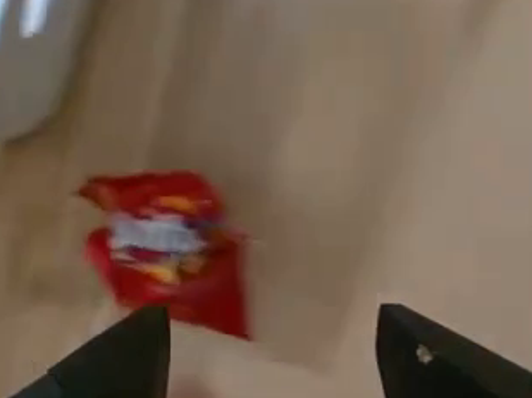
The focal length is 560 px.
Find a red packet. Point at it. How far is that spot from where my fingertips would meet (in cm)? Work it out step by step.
Where the fingertips would meet: pixel (280, 333), depth ~ 11.0 cm
Red packet: pixel (166, 255), depth ~ 18.9 cm
Ahead = object depth - fingertip depth = 18.9 - 11.0 = 7.9 cm
Right of the fingertips ~ -3.1 cm
Down from the fingertips ~ -1.2 cm
Distance = sqrt(ahead**2 + right**2 + down**2) = sqrt(7.9**2 + (-3.1)**2 + (-1.2)**2) = 8.6 cm
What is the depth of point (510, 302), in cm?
21.8
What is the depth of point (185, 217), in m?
0.189
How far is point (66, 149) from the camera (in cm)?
20.8
